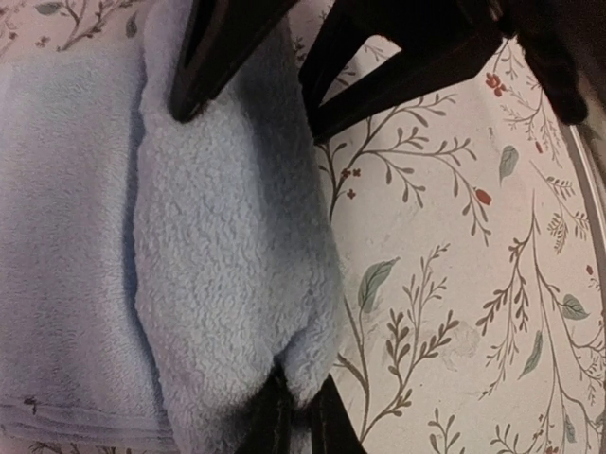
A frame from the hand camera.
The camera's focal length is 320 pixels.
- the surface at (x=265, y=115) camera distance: 4 inches.
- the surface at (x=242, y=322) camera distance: 4 inches.
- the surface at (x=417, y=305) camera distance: 5 inches.
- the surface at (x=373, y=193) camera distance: 5 inches.
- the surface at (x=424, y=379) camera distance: 5 inches.
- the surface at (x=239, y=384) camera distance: 3 inches.
